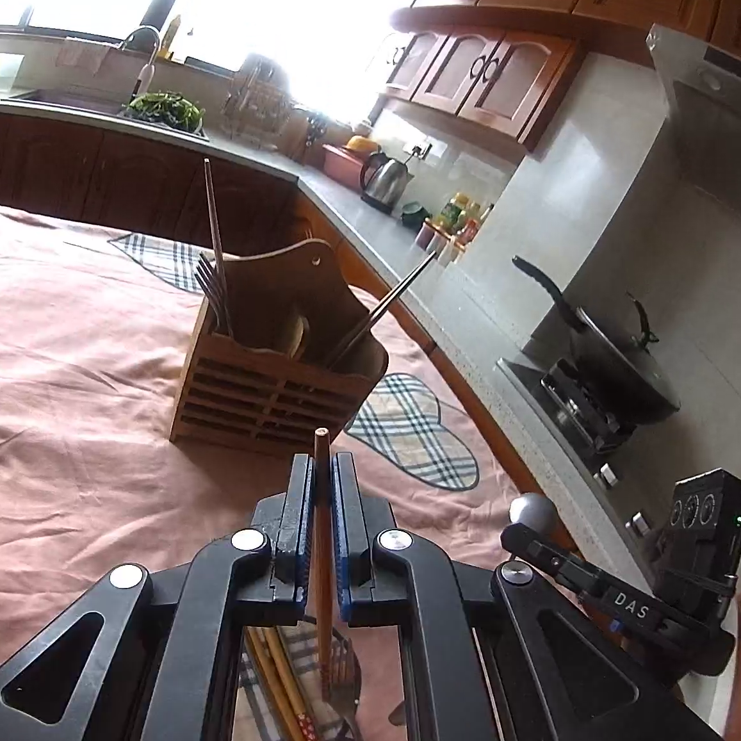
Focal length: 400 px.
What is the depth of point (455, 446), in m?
0.504
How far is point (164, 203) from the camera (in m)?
1.227
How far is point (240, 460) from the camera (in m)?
0.337
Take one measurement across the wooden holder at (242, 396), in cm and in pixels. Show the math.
True span ≈ 18.4 cm
Edge pixels: (270, 453), (299, 243)
Span in the image = √((299 − 270)² + (453 − 243)²) = 212 px
